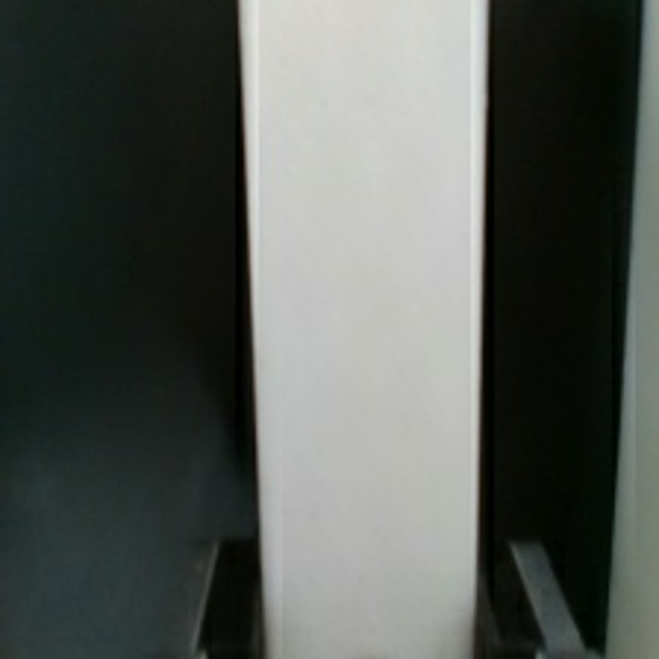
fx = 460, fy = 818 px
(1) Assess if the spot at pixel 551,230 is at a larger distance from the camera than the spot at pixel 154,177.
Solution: Yes
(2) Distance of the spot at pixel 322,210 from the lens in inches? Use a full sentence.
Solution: The spot at pixel 322,210 appears at a camera distance of 2.5 in.
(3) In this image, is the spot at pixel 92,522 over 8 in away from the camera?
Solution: No
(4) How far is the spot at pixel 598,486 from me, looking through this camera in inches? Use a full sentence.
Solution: Relative to the camera, the spot at pixel 598,486 sits at a depth of 4.4 in.
